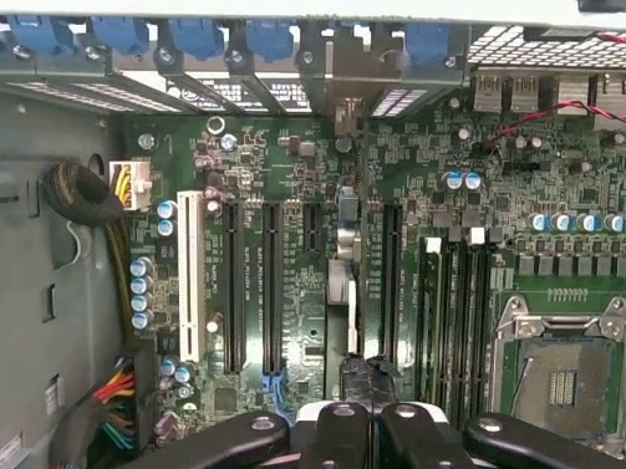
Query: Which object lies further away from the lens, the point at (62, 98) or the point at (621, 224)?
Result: the point at (621, 224)
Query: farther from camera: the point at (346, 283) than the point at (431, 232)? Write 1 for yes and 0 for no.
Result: 0
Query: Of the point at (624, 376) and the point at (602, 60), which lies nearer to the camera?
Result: the point at (602, 60)
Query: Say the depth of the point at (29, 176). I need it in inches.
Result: roughly 7.4 inches
